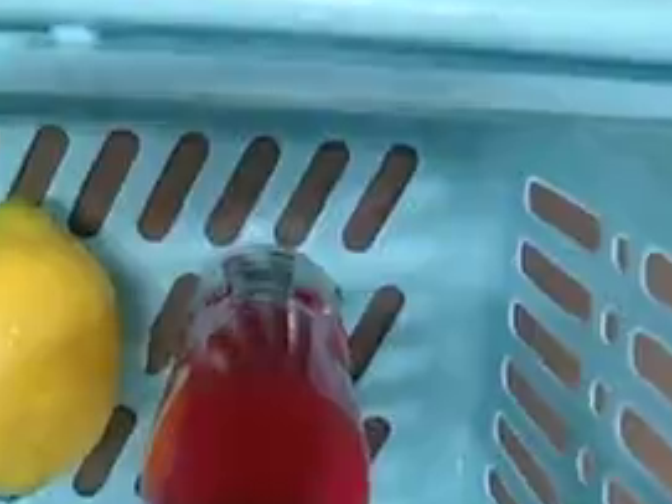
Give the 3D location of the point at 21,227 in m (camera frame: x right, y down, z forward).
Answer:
(-0.088, -0.007, 0.266)

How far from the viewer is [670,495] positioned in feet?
0.69

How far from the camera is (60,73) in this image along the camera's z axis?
0.12 meters

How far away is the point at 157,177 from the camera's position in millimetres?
301

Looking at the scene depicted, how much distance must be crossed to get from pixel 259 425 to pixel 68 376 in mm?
87

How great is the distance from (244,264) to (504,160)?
8.7cm

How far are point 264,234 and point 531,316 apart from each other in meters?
0.09

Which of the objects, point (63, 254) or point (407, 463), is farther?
point (407, 463)

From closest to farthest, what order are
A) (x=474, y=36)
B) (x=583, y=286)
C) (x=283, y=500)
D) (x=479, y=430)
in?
(x=474, y=36), (x=283, y=500), (x=583, y=286), (x=479, y=430)

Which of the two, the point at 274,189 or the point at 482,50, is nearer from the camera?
the point at 482,50

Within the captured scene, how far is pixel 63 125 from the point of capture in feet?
0.96

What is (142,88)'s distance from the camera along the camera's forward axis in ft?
0.41

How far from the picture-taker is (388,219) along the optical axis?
0.31 metres

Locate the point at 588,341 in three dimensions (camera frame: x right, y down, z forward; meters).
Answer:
(0.065, 0.023, 0.248)

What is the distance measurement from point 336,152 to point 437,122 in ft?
0.11

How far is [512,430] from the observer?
11.85 inches

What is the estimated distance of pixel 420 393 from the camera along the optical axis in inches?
12.89

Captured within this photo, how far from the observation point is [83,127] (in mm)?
295

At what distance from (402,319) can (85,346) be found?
10.6cm

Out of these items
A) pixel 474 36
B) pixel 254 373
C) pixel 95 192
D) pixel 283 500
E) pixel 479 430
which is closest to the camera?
pixel 474 36

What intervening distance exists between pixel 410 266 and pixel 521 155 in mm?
51

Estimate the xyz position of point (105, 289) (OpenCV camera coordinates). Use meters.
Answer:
(-0.067, 0.011, 0.276)

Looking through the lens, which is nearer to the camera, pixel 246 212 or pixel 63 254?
pixel 63 254
